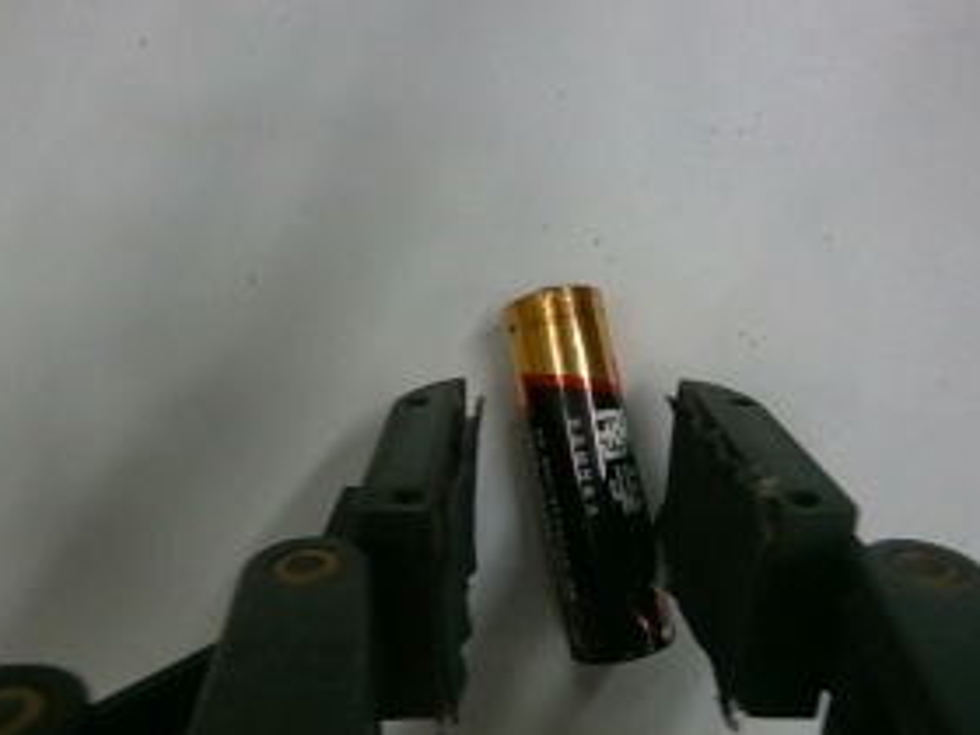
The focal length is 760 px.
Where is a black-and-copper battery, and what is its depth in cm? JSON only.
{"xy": [607, 558], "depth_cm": 9.5}
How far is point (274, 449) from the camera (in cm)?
11.0
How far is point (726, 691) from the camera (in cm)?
7.9
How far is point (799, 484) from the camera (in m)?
0.072
